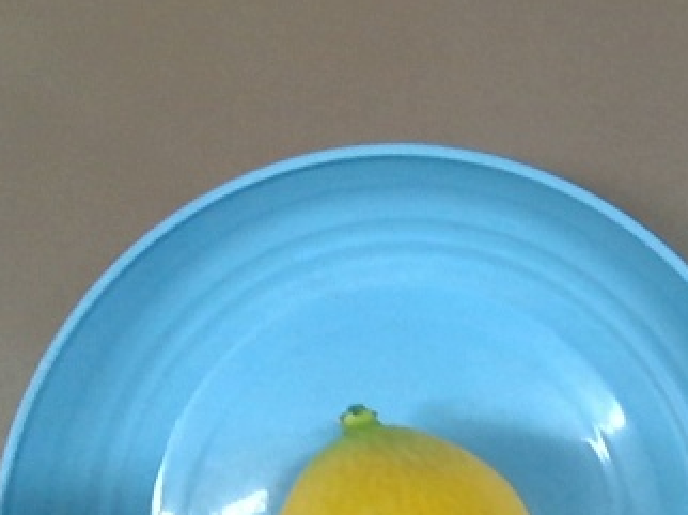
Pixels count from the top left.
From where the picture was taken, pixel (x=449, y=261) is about 21cm away.
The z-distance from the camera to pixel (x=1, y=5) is 28cm.
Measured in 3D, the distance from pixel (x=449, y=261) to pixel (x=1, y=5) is 17cm.
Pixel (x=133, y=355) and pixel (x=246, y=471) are 4cm apart.
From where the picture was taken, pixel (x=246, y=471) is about 22cm away.
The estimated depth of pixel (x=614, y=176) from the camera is 22cm.
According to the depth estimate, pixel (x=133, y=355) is 23cm from the camera.
